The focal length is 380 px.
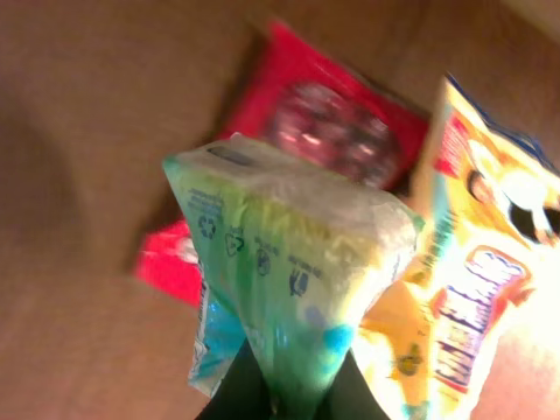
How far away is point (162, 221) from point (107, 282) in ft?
0.163

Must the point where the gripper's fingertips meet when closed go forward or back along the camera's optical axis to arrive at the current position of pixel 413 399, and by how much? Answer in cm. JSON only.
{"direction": "forward", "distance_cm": 10.7}

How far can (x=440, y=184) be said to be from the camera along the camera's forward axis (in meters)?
0.192

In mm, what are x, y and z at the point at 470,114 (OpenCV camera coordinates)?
(100, -50, 195)

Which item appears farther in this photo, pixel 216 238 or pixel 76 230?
pixel 76 230

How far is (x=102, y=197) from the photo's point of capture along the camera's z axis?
8.93 inches

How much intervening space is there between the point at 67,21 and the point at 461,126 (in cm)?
22.5

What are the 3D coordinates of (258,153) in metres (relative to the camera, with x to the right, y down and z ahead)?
(-0.005, -0.014, 0.097)

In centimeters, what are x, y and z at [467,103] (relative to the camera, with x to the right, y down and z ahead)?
(9.8, -5.6, 19.5)

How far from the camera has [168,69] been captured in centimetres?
22.4

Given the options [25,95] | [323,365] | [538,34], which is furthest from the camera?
[538,34]

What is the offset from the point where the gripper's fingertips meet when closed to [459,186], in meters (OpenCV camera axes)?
(0.091, -0.047, 0.099)

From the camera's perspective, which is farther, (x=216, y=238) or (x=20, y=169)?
(x=20, y=169)

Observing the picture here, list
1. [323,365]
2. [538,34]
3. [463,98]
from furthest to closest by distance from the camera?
[538,34], [463,98], [323,365]

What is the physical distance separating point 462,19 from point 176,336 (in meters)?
0.274

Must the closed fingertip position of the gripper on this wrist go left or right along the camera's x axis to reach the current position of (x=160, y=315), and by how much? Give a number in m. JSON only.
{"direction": "left", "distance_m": 0.077}

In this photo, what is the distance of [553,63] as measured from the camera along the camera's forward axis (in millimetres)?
250

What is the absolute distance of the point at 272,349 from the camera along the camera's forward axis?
6.9 centimetres

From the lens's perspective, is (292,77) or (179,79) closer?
(292,77)

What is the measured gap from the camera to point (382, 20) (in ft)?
0.772

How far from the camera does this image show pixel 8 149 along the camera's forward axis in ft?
0.718

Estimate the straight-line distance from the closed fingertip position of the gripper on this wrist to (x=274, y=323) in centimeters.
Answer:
3.0

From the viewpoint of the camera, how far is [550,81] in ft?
0.824

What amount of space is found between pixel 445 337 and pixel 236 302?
17.7cm

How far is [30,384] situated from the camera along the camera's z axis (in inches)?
9.11

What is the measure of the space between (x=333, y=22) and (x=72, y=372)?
26.8 centimetres

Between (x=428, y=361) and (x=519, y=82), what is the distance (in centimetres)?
19.3
